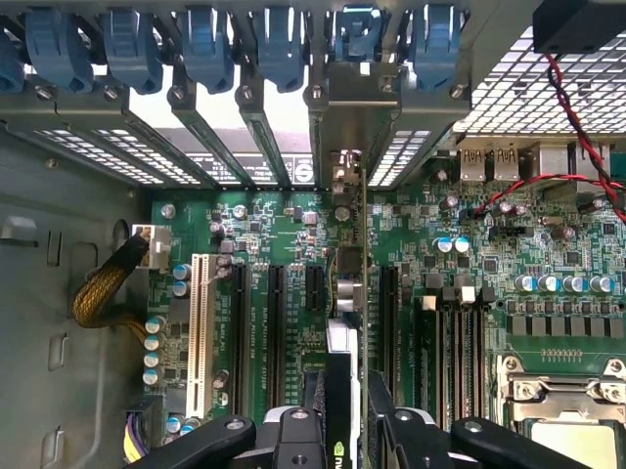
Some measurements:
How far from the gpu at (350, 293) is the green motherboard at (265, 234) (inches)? About 3.2 inches
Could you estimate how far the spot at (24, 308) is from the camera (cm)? About 14.0 centimetres
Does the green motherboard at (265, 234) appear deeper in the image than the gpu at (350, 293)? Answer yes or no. Yes
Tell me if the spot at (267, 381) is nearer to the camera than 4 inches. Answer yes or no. No
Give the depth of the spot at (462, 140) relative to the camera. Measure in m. About 0.191 metres
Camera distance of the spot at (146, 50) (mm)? About 101 millimetres
